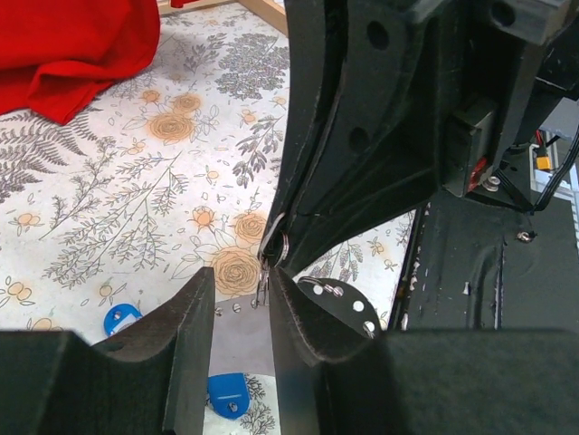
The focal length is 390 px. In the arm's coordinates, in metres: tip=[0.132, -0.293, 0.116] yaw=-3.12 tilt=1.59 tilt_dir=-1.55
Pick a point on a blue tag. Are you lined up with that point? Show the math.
Blue tag: pixel (123, 314)
Spot straight below the gripper: (232, 371)
Error right in the picture ≈ -0.068 m
Error up in the picture ≈ 0.031 m
Picture right, in the arm's axes = (cos(yaw), sin(yaw)) = (cos(-3.12), sin(-3.12)) = (-1.000, -0.022)
Picture up, in the arm's axes = (-sin(yaw), cos(yaw)) = (0.022, -1.000)
Move = error right · picture right + error up · picture up = -0.068 · (-1.000, -0.022) + 0.031 · (0.022, -1.000) = (0.069, -0.030) m
Goal = tip + move = (0.132, -0.293) + (0.069, -0.030) = (0.201, -0.323) m
Distance to move = √(0.069² + (-0.030)²) = 0.075 m
Lined up (within 0.02 m)? 0.075 ≥ 0.02, so no
